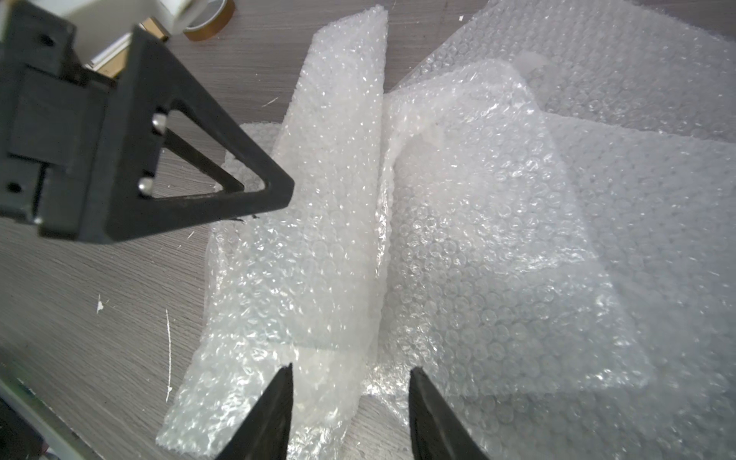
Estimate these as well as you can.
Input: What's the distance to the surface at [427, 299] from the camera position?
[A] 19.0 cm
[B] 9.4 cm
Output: A
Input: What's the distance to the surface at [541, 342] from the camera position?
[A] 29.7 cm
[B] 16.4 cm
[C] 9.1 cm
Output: B
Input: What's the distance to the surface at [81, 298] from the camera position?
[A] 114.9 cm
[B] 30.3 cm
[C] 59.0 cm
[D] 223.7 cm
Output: B
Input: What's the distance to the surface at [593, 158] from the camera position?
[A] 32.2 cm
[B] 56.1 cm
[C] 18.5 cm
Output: C
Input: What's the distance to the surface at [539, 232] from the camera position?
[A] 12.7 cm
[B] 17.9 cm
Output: B
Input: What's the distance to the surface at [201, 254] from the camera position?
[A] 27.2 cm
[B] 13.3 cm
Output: A
